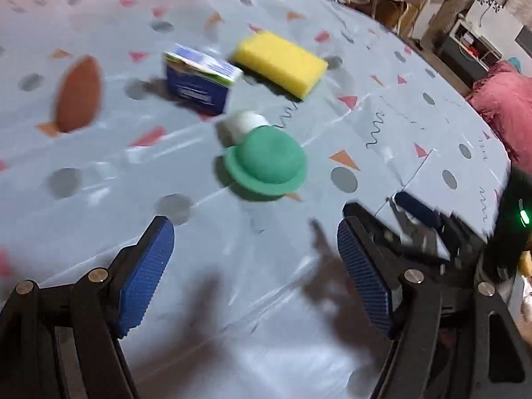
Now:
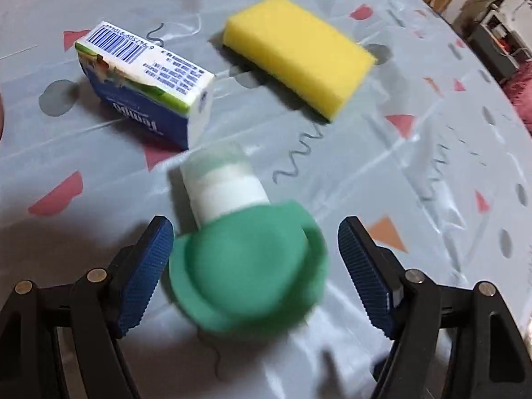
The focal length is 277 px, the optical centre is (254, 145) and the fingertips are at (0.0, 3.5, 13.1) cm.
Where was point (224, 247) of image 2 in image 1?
[256, 143]
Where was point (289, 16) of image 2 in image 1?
[273, 42]
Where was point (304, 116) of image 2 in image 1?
[286, 98]
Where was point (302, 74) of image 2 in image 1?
[284, 74]
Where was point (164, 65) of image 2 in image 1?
[217, 65]
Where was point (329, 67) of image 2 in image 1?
[298, 69]
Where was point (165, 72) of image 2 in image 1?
[218, 68]
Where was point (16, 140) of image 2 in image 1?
[112, 112]
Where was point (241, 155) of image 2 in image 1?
[256, 109]
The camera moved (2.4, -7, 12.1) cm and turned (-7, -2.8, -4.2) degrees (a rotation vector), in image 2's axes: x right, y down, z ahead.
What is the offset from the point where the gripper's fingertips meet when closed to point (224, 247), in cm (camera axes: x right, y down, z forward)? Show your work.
Match in image 1: (256, 143)
Lens distortion: small
Corrected for the turn = (256, 143) rotated by (7, 2.8, 4.2) degrees = (271, 110)
Parallax in y = 110 - 247 = -137 px
Pixels from centre = 110 - 145 = -35 px
Depth = (focal length × move down - pixels from centre × move ahead) / parallax = (277 × (-7) - (-35) × 12.1) / (-137) = (-1939 - (-423.5)) / (-137) = -1515.5 / (-137) = 11.1 cm
Right of the camera ≈ -1.3 cm
Down from the camera ≈ 4.3 cm
From the fingertips = (right, down, depth) - fingertips = (-1.3, 4.3, 11.1) - (0.0, 3.5, 13.1) = (-1.3, 0.8, -2.0) cm
Between the fingers? yes
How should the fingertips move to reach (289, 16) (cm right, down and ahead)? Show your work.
Match in image 1: (273, 42)
Lens distortion: too large to triangulate
Depth by eye ≈ 19.6 cm
Right of the camera ≈ 2.7 cm
Down from the camera ≈ -9.9 cm
From the fingertips = (right, down, depth) - fingertips = (2.7, -9.9, 19.6) - (0.0, 3.5, 13.1) = (2.7, -13.4, 6.5) cm
Between the fingers? no
